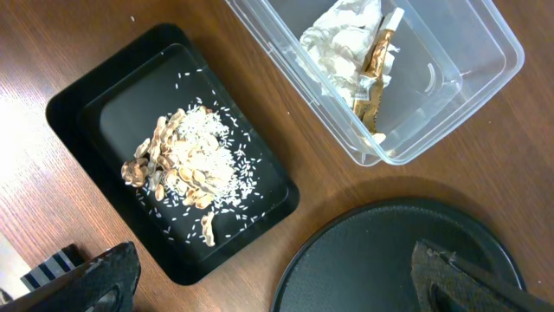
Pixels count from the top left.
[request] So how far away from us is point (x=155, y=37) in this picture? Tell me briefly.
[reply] Seen from the camera, point (x=155, y=37) lies at a depth of 13.4 in.
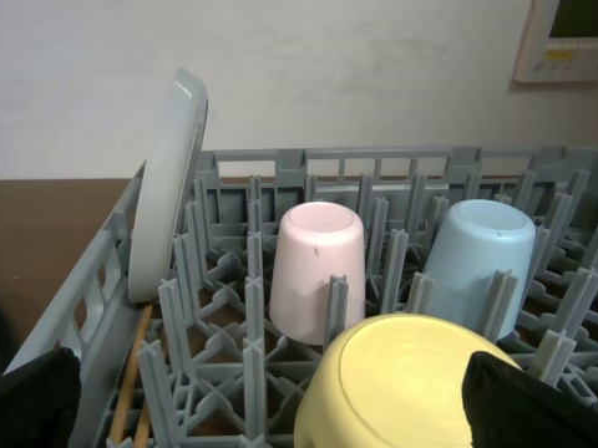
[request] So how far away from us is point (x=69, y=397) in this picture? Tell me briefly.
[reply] Seen from the camera, point (x=69, y=397) lies at a depth of 3.4 in.
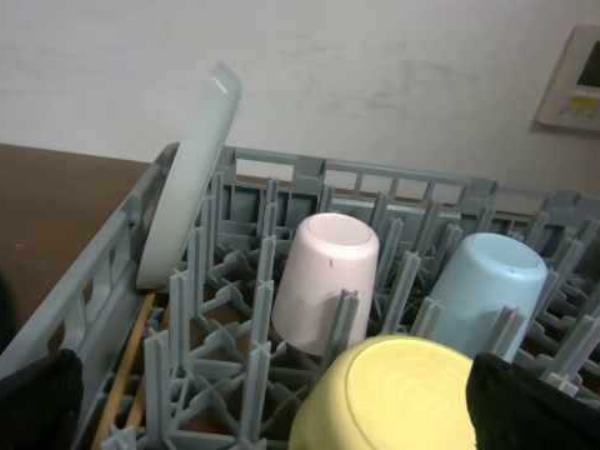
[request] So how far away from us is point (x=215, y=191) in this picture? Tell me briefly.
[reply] Seen from the camera, point (x=215, y=191) lies at a depth of 15.5 in.
